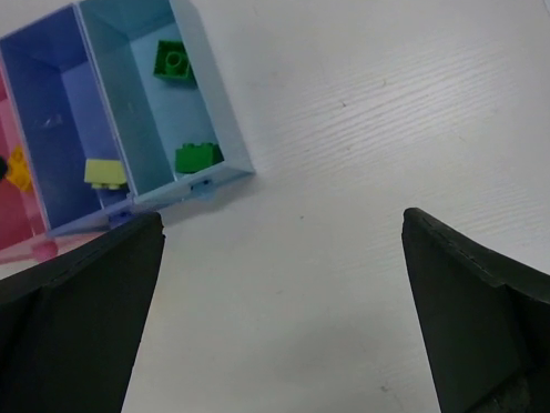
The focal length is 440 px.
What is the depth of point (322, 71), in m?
0.372
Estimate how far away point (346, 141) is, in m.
0.363
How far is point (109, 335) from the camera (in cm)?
10.6
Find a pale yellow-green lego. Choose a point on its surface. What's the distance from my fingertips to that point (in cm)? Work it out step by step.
Where the fingertips would meet: at (281, 221), depth ≈ 14.9 cm
Pale yellow-green lego: at (103, 172), depth ≈ 36.0 cm
Ahead = object depth − fingertip depth = 36.0 − 14.9 = 21.1 cm
Right of the fingertips ≈ -15.5 cm
Down from the fingertips ≈ -1.2 cm
Distance = √(ahead² + right² + down²) = √(21.1² + (-15.5)² + (-1.2)²) = 26.2 cm
